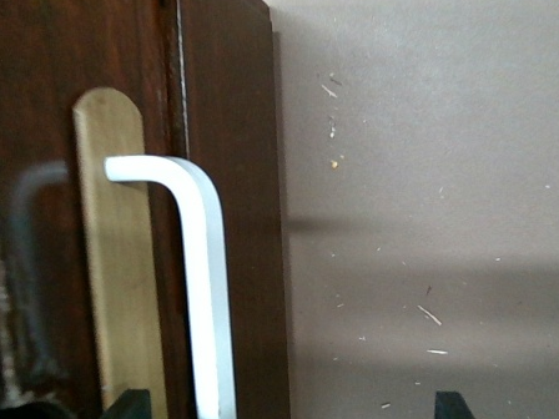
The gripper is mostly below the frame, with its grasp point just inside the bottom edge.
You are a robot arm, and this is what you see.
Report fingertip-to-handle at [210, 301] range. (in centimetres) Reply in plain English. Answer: Measured at the fingertips, my distance to the handle at [210, 301] is 5.1 centimeters.
